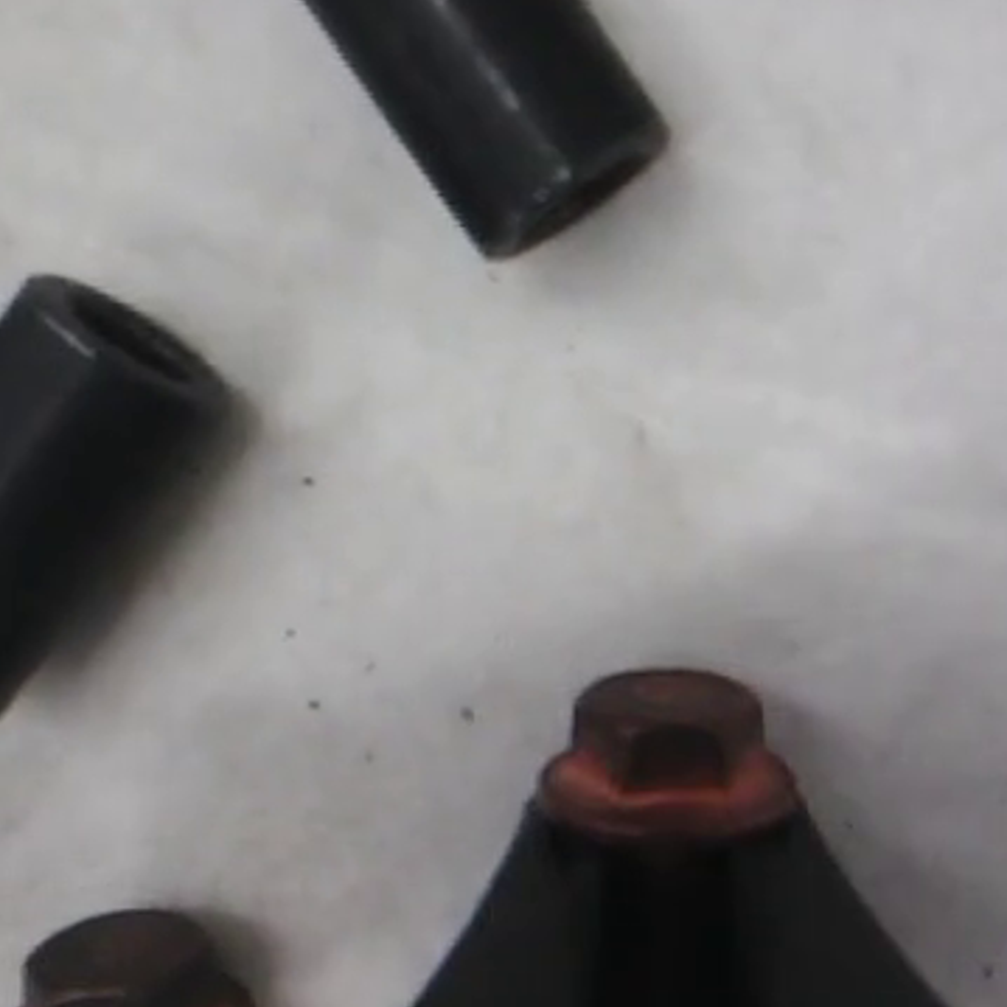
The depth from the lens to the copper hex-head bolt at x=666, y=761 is 0.10m.
